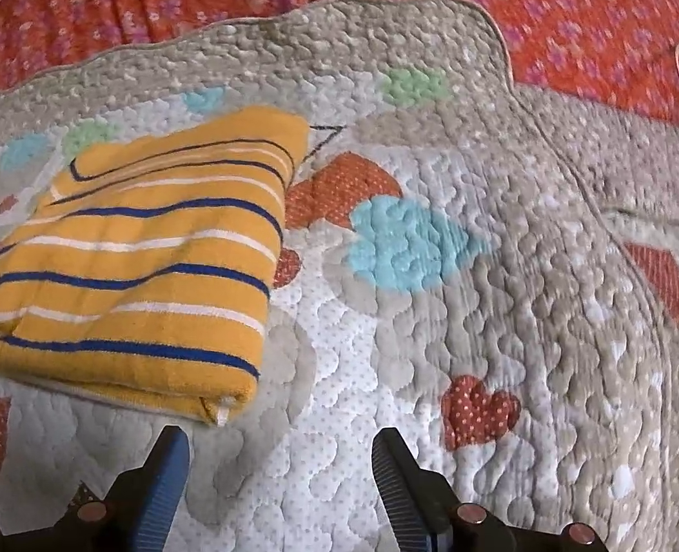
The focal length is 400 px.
Now determine: the point at (312, 393) or the point at (505, 102), which is farther from the camera?
Answer: point at (505, 102)
How far into the scene is the point at (17, 338), counting from the camera in m?
Answer: 0.166
Can you tell how far the point at (508, 232) is from the camera in m?
Answer: 0.264
